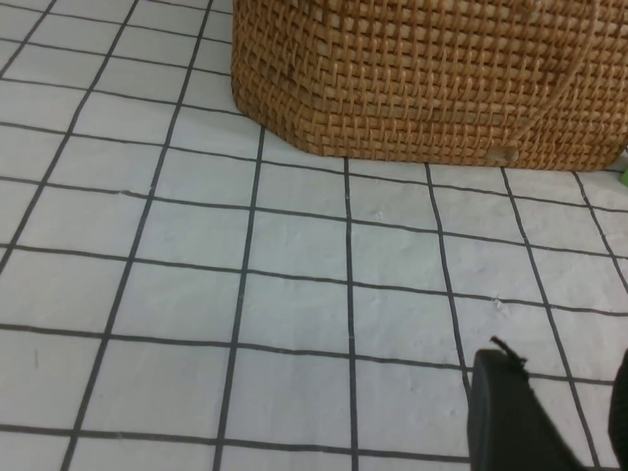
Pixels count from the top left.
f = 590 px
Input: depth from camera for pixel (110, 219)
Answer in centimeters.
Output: About 26.1 centimeters.
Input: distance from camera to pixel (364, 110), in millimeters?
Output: About 300 millimeters.
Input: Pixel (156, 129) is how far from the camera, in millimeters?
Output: About 310 millimeters.
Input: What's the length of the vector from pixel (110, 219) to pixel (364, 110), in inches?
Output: About 5.2 inches.
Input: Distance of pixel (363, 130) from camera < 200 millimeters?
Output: Nope.
